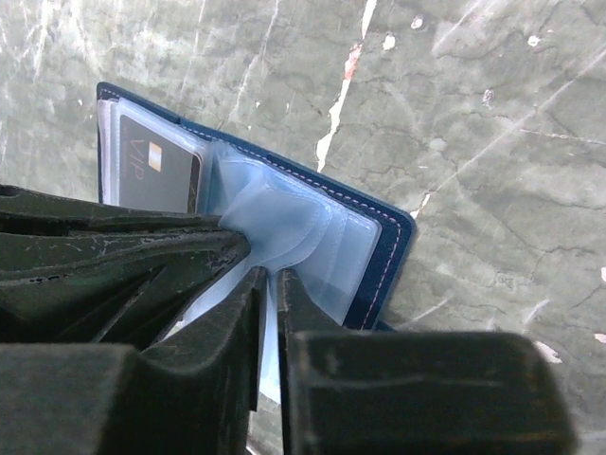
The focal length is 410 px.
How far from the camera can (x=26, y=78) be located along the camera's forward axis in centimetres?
24.3

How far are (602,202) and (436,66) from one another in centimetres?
5.2

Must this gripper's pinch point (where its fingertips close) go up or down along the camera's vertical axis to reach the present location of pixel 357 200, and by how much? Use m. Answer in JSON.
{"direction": "up", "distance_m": 0.027}

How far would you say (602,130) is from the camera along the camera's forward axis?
0.094 metres

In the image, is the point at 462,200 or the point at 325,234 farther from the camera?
the point at 325,234

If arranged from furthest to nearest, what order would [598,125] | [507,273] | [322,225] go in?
[322,225]
[507,273]
[598,125]

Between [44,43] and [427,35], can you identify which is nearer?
[427,35]

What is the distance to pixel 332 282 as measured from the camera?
151 millimetres

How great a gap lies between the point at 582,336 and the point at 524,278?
0.020m

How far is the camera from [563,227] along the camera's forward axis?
104mm

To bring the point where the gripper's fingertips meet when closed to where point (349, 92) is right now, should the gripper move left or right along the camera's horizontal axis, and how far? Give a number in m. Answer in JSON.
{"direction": "right", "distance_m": 0.025}

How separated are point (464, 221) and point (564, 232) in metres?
0.024

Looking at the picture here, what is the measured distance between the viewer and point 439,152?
4.58 inches

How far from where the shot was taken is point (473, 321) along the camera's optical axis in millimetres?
125

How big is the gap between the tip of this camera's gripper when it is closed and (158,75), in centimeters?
10.0

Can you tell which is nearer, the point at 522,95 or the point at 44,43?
the point at 522,95

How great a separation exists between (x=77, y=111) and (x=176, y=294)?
0.138 meters

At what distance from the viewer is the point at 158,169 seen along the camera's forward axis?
186mm

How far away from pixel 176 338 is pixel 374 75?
0.090m

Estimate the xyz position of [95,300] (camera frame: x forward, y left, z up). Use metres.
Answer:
(0.123, 0.064, -0.023)

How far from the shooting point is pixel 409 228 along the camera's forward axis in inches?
5.02

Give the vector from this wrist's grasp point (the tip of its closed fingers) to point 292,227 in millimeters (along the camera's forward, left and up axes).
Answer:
(4, -7, 18)

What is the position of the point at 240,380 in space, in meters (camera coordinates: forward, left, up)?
(0.078, 0.012, -0.029)

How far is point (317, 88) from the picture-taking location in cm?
13.2

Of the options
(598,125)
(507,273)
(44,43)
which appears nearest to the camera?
(598,125)

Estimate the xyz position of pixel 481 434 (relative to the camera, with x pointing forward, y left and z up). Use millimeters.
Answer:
(30, -13, -15)

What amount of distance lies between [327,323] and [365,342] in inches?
2.28
